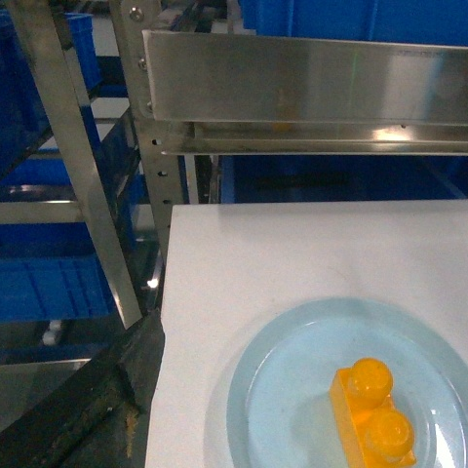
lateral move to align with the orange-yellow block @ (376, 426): right by 41 mm
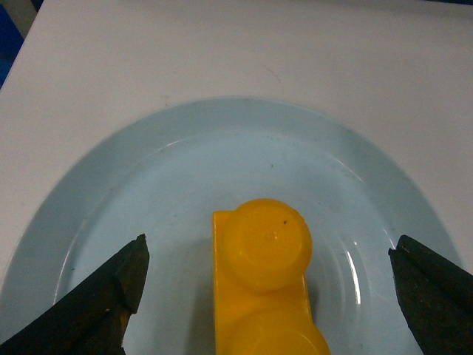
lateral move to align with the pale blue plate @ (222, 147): left by 19 mm
